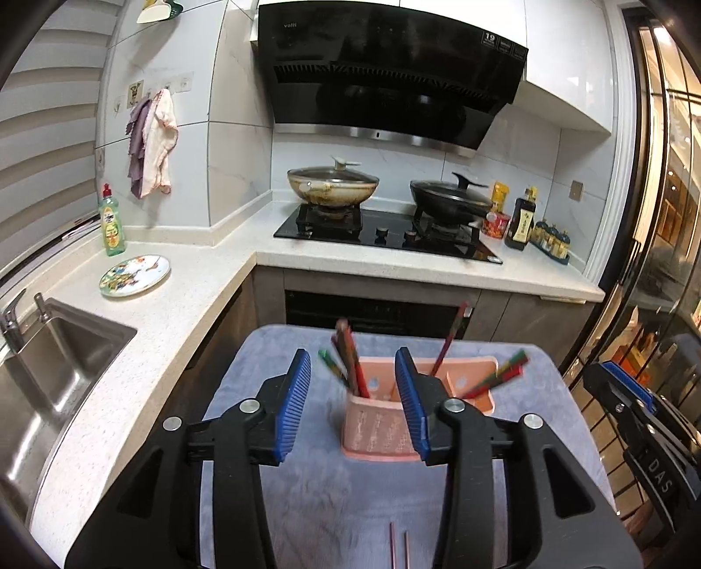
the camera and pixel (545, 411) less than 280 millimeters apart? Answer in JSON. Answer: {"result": false}
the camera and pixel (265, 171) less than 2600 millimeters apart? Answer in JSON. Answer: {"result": true}
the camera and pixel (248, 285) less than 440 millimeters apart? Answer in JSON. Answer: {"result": false}
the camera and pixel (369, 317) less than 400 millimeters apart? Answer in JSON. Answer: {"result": false}
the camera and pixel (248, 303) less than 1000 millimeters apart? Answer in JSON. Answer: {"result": true}
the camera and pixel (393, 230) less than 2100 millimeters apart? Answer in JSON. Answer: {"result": true}
